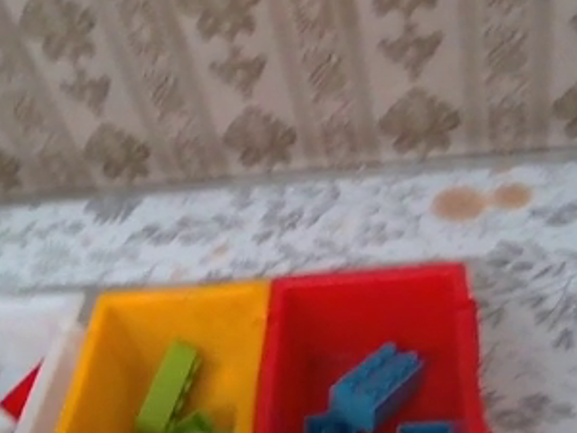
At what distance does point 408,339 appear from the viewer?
49.0 cm

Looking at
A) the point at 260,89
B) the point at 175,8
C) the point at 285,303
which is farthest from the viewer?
the point at 260,89

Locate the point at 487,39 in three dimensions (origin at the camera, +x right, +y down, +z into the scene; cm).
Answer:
(15.1, -13.4, 58.9)

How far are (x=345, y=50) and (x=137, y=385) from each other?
30.7cm

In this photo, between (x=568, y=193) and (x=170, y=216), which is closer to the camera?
(x=568, y=193)

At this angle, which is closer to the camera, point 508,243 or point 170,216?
point 508,243

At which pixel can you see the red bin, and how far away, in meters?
(374,287), 0.462 meters

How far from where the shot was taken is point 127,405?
0.493m

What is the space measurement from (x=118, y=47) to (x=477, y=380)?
41.1 cm

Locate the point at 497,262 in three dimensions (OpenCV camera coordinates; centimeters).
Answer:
(15.1, 3.4, 55.0)

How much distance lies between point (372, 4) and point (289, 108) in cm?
11.8

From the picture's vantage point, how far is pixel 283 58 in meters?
0.623

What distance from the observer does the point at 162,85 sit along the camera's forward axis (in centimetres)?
65.6

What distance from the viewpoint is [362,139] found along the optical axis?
0.669 m

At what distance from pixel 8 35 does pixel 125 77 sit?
4.10 inches

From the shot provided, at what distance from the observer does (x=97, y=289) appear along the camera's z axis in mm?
619

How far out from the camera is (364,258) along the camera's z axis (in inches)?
22.83

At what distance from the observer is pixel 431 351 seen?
493 mm
